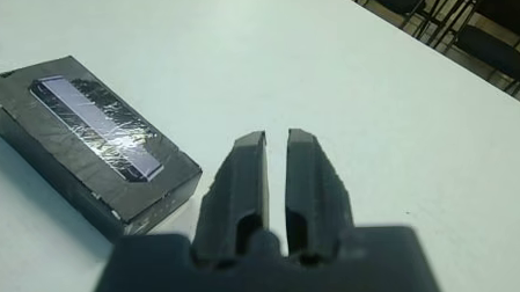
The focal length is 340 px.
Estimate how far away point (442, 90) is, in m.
0.467
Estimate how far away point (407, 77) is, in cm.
46.0
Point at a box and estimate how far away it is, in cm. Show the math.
Pixel: (99, 153)
Opposite edges: (15, 71), (167, 215)
Span in pixels = √((167 − 15)² + (215 − 71)²) = 209 px
True span ≈ 12.1 cm
Distance from the camera = focal length × true span / span in pixels = 340 × 12.1 / 209 = 19.7 cm
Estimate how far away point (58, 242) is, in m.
0.167
